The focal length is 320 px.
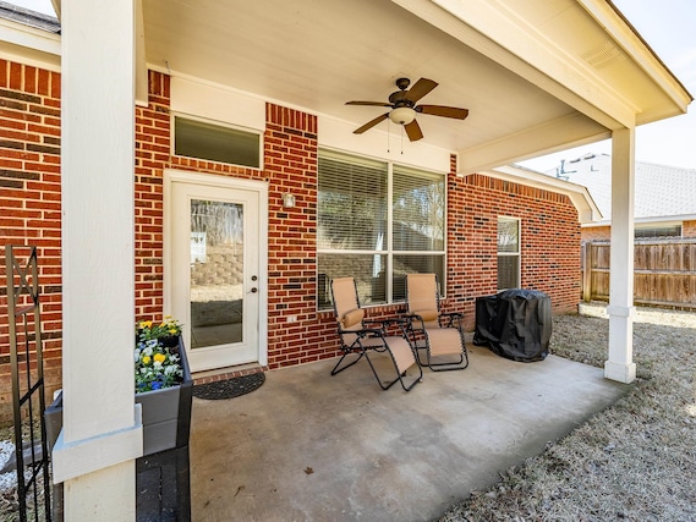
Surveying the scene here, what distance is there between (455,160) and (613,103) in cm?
227

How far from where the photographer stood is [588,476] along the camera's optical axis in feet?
6.15

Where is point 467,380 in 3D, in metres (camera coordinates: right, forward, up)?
(1.26, 3.31, -1.26)

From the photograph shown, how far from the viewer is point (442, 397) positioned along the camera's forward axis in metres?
2.91

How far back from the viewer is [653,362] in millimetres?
3789

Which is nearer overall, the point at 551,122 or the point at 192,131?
the point at 192,131

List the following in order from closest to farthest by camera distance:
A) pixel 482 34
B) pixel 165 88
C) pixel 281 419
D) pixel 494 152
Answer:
pixel 482 34, pixel 281 419, pixel 165 88, pixel 494 152

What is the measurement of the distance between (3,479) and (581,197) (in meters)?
9.71

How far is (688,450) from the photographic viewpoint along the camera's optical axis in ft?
6.88

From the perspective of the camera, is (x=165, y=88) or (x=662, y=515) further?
(x=165, y=88)

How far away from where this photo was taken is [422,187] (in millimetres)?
4913

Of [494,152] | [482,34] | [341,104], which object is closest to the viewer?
[482,34]

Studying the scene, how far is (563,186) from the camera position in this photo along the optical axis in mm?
6827

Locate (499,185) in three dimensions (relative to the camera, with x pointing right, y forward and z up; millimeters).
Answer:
(2845, 5897, 1415)

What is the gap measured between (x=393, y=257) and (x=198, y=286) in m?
2.53

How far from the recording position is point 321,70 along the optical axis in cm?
294

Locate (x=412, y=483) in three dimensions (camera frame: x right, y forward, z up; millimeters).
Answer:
(377, 1836, -1284)

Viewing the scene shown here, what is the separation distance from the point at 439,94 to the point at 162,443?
361 cm

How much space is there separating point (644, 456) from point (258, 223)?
369 centimetres

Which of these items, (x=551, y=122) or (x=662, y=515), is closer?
(x=662, y=515)

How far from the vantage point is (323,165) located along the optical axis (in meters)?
3.99

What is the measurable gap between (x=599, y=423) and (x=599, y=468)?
0.64 meters

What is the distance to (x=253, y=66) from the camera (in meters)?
2.92
